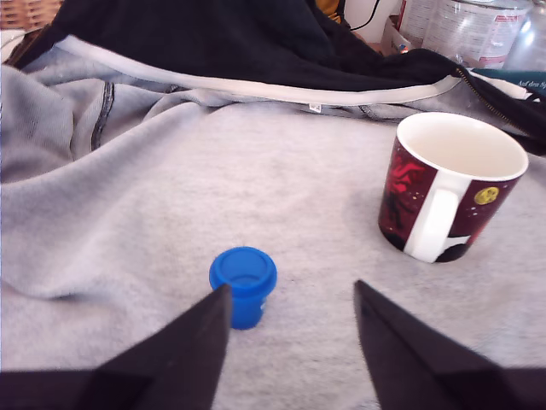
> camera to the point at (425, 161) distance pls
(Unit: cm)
roughly 23.4 cm
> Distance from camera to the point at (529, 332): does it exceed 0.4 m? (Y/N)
N
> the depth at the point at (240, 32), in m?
roughly 0.384 m
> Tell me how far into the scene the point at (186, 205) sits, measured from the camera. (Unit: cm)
roughly 29.2 cm
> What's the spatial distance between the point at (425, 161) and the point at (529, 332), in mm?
roughly 117 mm
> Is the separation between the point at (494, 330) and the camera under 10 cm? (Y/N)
N
